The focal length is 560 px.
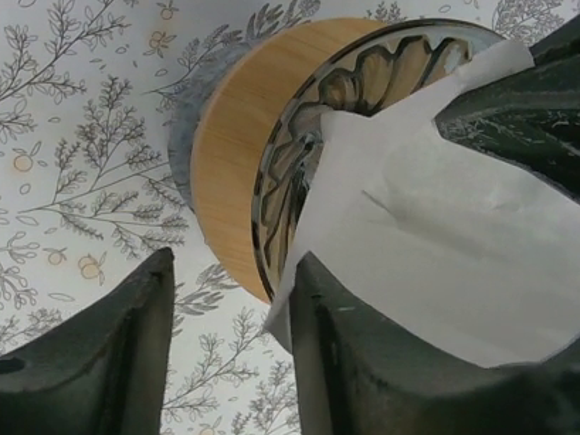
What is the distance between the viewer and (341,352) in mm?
85

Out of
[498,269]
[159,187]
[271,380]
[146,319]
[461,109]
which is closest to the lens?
[146,319]

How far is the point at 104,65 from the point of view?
278mm

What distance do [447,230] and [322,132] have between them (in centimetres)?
5.2

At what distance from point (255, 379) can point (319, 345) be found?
27.3 cm

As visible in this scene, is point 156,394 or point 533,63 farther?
point 533,63

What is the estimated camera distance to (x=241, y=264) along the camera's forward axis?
0.19 meters

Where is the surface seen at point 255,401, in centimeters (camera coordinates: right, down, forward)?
(-2.3, 11.8, 36.1)

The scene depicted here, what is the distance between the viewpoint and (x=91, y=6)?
10.57 inches

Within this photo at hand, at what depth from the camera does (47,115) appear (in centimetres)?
27.4

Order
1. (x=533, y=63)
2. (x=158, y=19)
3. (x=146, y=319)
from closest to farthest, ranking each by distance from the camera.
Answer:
1. (x=146, y=319)
2. (x=533, y=63)
3. (x=158, y=19)

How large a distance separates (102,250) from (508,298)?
0.21m

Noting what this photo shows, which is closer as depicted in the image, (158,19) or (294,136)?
(294,136)

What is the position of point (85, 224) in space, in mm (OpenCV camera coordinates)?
(-112, 4, 295)

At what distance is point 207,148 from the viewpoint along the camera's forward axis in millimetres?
196

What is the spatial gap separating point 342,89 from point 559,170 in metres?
0.06

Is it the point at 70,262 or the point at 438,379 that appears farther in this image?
the point at 70,262

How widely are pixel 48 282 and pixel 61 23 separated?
0.14 metres

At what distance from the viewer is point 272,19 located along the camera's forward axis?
30.2 cm

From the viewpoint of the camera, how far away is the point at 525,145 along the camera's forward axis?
0.16m

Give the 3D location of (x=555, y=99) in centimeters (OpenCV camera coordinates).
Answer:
(5.8, -2.6, 12.5)

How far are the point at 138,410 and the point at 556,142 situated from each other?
0.397 ft

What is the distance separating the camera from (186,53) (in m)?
0.29
